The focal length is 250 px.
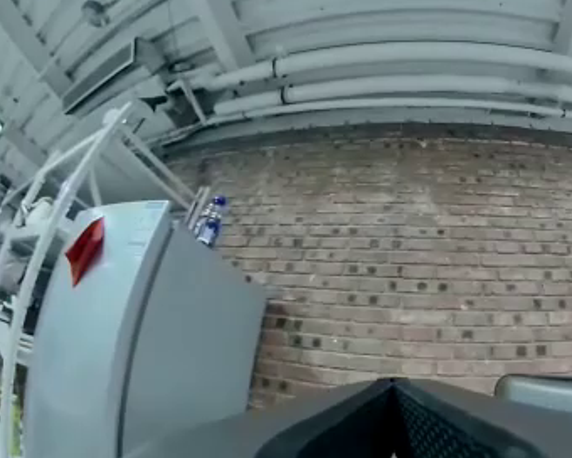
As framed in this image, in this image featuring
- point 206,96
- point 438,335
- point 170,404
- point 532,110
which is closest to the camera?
point 170,404

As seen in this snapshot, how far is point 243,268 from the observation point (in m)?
1.22

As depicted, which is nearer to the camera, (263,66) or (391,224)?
(391,224)

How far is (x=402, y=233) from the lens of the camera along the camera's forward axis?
37.82 inches

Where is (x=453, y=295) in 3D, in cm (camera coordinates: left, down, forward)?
(-58.0, 23.8, 74.7)

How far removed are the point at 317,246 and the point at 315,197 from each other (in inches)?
10.64

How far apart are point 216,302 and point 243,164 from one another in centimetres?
105.6

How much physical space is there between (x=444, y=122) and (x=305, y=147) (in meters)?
0.81

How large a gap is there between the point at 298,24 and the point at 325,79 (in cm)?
38.9

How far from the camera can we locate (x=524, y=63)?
0.70 metres

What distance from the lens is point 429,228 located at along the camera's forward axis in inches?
36.19

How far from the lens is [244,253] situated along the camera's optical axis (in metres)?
1.25

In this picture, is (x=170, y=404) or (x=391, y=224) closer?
(x=170, y=404)

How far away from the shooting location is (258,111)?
1526 mm

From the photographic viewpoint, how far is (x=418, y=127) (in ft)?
4.09

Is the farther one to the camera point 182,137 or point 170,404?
point 182,137

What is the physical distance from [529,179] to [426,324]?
868 millimetres

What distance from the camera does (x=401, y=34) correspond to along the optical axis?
46.96 inches

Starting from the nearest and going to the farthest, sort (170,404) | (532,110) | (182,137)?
(170,404)
(532,110)
(182,137)

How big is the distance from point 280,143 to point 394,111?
0.71 metres

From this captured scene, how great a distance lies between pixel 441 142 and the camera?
3.691 feet

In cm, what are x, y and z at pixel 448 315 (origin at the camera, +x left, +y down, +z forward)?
(-54.5, 30.5, 72.3)

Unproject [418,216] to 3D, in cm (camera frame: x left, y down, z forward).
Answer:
(-54.2, -6.3, 96.9)
